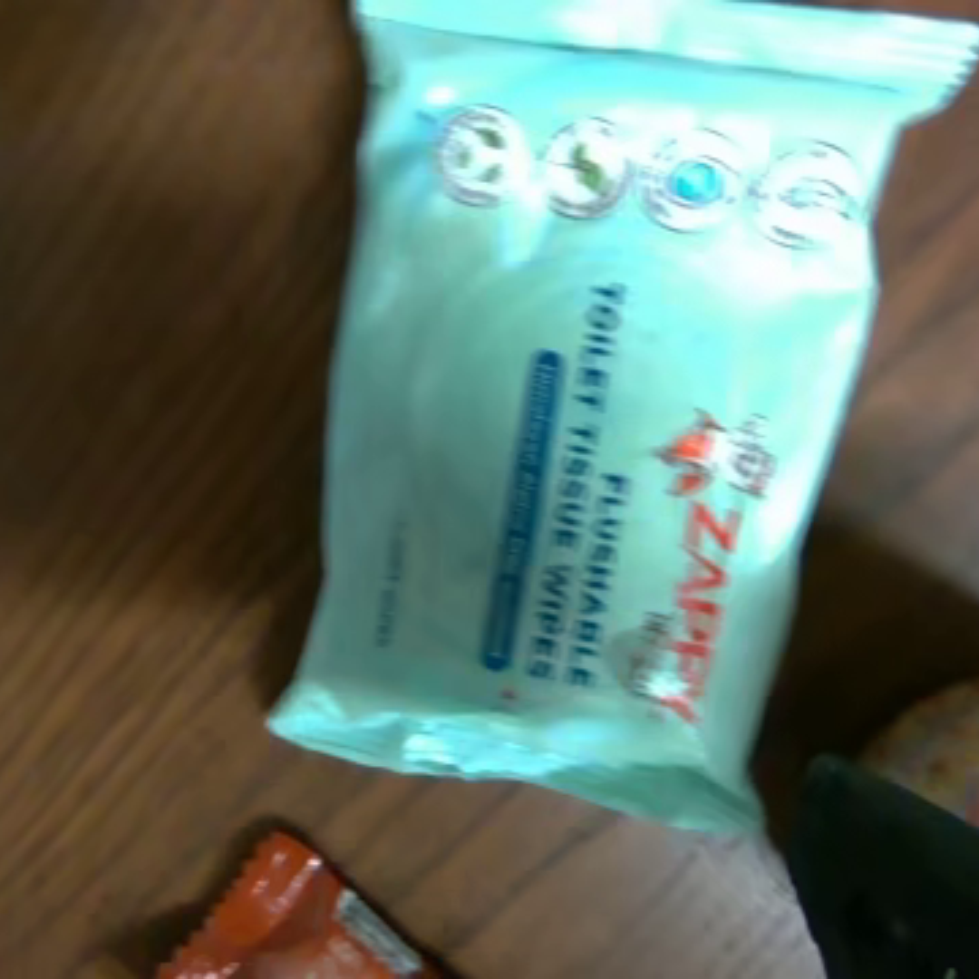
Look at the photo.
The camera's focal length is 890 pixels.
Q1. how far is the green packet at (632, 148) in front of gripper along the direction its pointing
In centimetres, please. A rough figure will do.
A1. Still 6 centimetres.

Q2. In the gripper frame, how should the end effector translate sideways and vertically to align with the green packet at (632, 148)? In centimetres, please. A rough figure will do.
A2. The gripper should go 4 centimetres right and 6 centimetres up.

